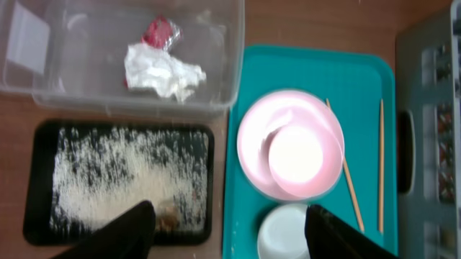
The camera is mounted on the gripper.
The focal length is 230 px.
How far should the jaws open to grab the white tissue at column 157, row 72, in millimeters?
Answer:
Around 68 millimeters, I'd say.
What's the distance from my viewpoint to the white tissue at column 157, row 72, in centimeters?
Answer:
36.4 centimeters, roughly.
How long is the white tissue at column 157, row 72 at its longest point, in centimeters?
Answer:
It measures roughly 12.0 centimeters.
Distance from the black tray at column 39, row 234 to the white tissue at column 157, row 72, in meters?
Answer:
I'd say 0.315 meters.
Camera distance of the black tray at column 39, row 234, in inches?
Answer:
Somewhere near 14.3 inches.
